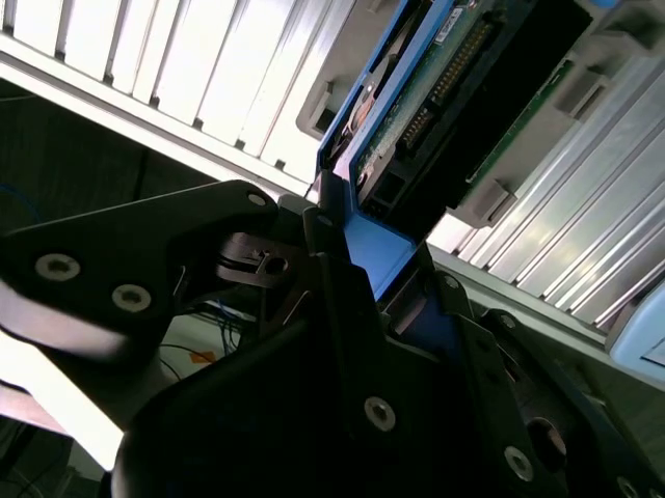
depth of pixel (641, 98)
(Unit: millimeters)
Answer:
342
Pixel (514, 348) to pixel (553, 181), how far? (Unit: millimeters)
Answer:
327
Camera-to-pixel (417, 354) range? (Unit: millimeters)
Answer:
92
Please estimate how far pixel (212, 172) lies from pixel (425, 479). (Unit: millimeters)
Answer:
358
